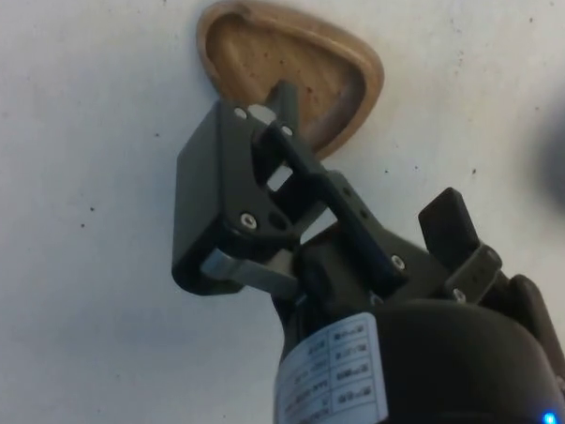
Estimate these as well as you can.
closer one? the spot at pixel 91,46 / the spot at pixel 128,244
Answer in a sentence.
Of the two, the spot at pixel 91,46 and the spot at pixel 128,244, the one nearest the camera is the spot at pixel 91,46.
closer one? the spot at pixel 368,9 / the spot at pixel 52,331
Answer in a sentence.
Of the two, the spot at pixel 368,9 and the spot at pixel 52,331, the one nearest the camera is the spot at pixel 368,9.
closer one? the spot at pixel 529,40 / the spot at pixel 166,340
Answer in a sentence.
Of the two, the spot at pixel 529,40 and the spot at pixel 166,340, the one nearest the camera is the spot at pixel 529,40.
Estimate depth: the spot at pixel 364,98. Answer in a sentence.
The scene depth at the spot at pixel 364,98 is 299 mm.
